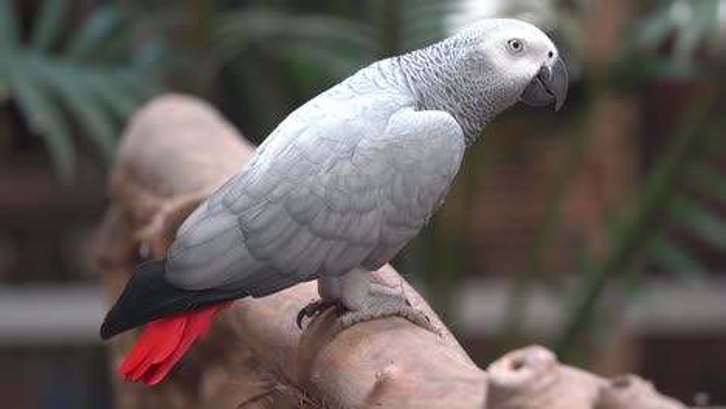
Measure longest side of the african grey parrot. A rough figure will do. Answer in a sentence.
End to end, the african grey parrot spans about 12 inches.

